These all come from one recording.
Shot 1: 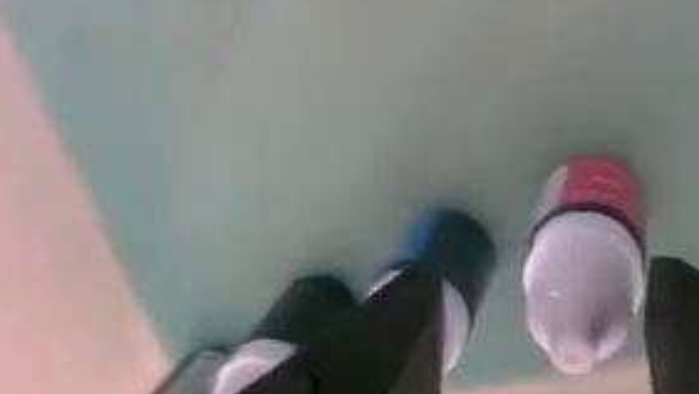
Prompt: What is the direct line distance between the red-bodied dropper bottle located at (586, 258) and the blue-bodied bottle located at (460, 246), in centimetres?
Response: Approximately 3.6 centimetres

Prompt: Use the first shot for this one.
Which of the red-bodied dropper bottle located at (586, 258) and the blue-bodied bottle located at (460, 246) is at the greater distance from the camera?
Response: The blue-bodied bottle

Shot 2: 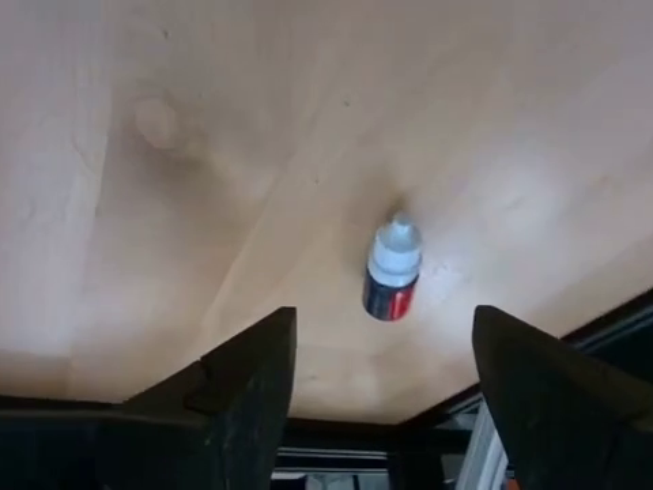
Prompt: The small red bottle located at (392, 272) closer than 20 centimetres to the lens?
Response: Yes

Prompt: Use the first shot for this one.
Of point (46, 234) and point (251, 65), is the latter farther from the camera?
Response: No

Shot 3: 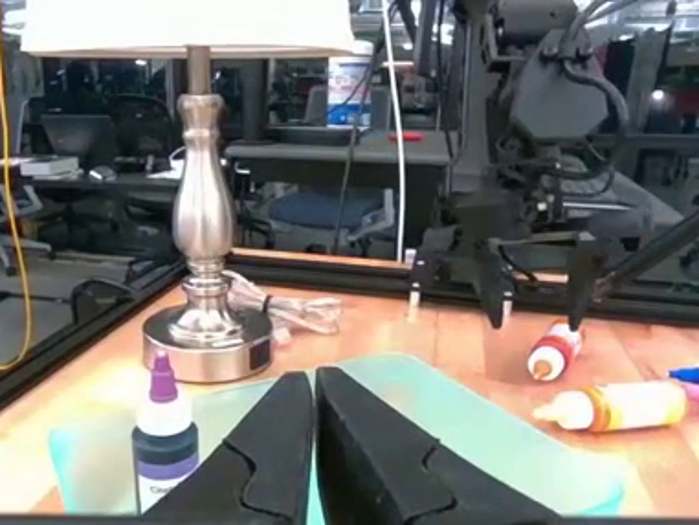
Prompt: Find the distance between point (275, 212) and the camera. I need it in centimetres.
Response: Approximately 210.0 centimetres

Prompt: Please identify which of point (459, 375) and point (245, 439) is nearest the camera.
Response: Point (245, 439)

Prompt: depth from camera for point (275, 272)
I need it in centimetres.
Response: Approximately 77.5 centimetres

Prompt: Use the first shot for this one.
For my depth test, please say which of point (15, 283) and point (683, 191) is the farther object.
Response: Point (15, 283)

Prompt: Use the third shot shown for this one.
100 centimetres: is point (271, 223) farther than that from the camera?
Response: Yes

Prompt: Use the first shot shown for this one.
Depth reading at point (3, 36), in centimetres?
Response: Approximately 16.9 centimetres

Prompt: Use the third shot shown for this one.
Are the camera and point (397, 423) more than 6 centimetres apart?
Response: Yes

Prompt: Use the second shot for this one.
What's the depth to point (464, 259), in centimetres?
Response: Approximately 17.0 centimetres

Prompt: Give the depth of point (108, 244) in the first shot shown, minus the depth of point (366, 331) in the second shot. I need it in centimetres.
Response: -3.1 centimetres

